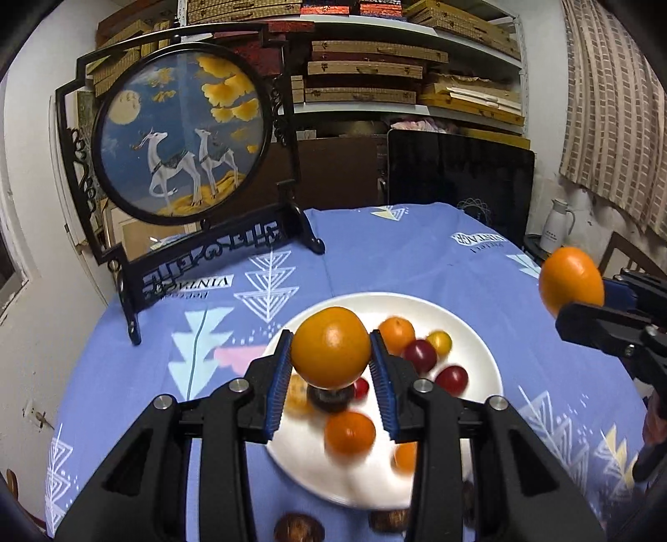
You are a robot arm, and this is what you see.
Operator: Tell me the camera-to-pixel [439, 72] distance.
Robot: 1023 millimeters
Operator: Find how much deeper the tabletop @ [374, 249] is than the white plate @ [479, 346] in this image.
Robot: 244 millimeters
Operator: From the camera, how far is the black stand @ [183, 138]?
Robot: 308 millimeters
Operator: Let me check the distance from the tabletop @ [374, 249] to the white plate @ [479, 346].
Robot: 291 millimeters
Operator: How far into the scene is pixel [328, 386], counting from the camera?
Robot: 102 millimeters
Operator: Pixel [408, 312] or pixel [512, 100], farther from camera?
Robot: pixel [512, 100]
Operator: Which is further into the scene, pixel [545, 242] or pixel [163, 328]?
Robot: pixel [545, 242]
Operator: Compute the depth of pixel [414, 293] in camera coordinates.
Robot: 385 millimeters
